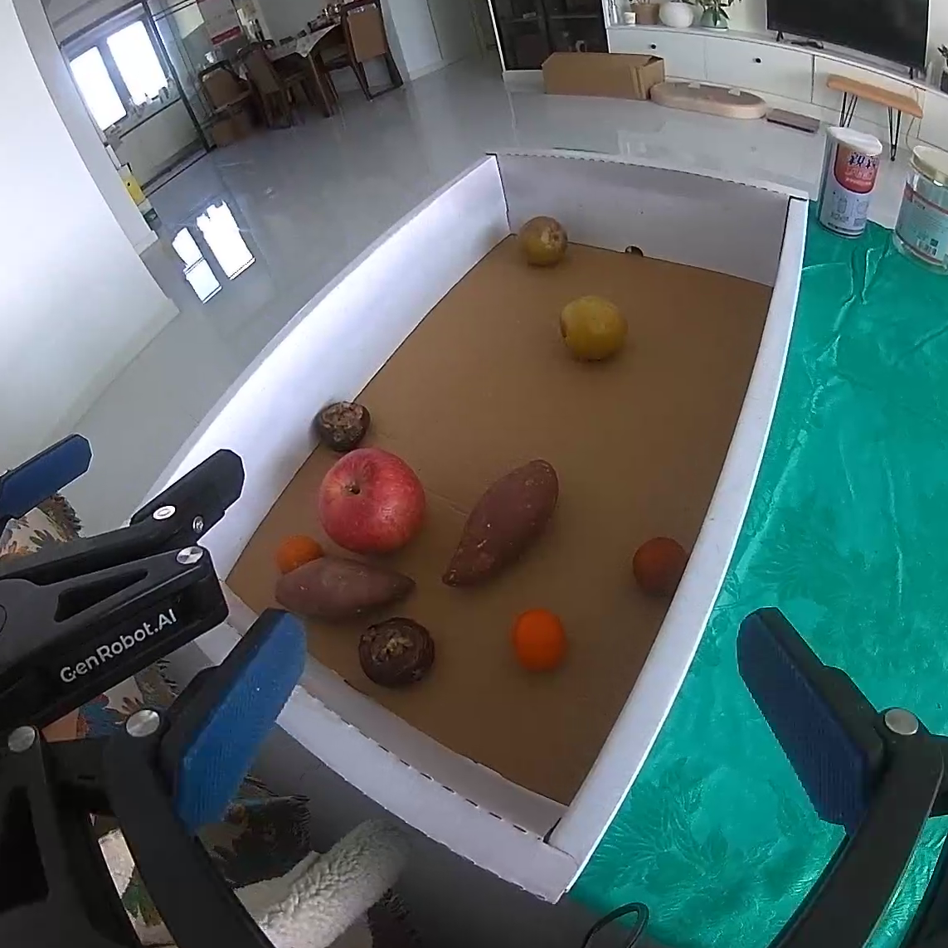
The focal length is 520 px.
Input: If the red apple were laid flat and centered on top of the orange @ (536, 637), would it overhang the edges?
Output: yes
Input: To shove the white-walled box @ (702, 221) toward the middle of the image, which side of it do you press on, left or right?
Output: right
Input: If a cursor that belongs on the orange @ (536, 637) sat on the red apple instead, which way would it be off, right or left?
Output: left
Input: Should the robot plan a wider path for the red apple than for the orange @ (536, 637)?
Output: yes
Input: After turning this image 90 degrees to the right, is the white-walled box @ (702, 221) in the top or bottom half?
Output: bottom
